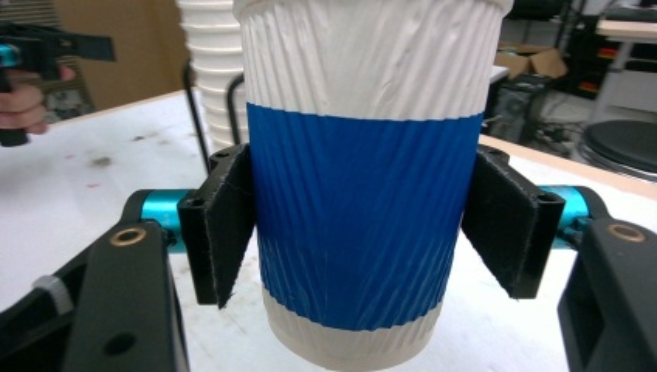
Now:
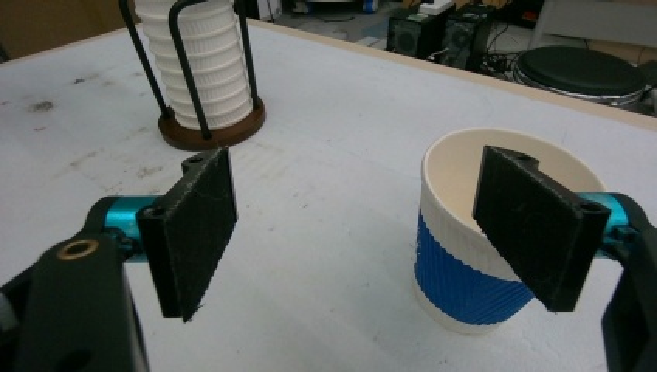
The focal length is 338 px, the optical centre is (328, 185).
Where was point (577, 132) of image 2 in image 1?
out of view
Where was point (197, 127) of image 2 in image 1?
hidden
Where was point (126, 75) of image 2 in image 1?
[182, 134]
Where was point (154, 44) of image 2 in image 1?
[210, 115]
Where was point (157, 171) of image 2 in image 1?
hidden
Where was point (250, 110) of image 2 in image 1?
hidden
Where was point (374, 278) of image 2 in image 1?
out of view
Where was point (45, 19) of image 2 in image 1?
[129, 76]
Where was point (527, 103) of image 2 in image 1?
[615, 194]
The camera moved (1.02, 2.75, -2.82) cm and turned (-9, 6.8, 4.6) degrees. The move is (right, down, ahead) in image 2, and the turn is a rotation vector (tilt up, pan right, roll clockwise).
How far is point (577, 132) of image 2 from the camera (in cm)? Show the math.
Same point in image 1: out of view, so can't triangulate
Depth ≈ 32.6 cm
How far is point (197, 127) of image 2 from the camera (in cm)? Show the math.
Same point in image 1: hidden, so can't triangulate
Depth ≈ 31.8 cm
